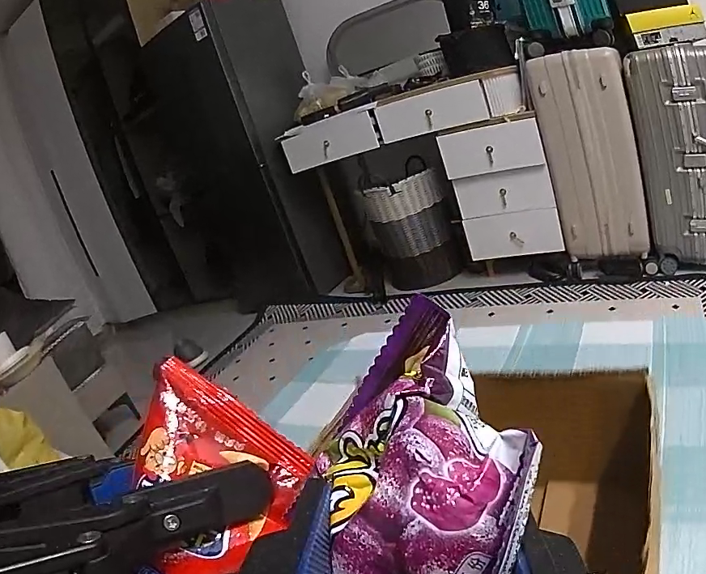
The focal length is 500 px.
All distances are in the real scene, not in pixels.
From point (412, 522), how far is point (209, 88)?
212.7 centimetres

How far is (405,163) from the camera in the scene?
2134 mm

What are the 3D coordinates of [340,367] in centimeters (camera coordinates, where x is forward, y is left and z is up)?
(62.1, 1.6, -10.0)

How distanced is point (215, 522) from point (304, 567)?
0.273 feet

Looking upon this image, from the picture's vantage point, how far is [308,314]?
208.5 centimetres

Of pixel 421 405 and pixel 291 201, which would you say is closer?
pixel 421 405

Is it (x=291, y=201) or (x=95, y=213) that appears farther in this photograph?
(x=95, y=213)

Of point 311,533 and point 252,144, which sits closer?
point 311,533

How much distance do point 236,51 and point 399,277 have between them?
46.47 inches

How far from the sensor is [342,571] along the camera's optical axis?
100 mm

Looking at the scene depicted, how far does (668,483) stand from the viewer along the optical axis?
0.263 metres

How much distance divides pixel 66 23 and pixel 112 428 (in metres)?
2.239

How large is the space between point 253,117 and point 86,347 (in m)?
1.086

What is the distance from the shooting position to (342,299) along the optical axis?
2.091 metres

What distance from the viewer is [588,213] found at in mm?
1525

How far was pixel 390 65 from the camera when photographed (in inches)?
76.86

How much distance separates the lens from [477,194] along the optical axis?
5.571 feet

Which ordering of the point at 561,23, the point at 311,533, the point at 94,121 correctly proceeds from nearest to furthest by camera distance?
1. the point at 311,533
2. the point at 561,23
3. the point at 94,121

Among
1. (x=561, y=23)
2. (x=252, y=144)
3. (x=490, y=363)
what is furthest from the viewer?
(x=252, y=144)

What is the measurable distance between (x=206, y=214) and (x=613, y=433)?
87.43 inches

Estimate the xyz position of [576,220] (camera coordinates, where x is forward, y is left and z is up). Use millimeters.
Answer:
(1560, -743, 246)

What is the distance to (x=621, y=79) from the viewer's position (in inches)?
51.00

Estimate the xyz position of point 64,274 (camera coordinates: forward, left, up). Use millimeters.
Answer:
(2910, 1917, 158)
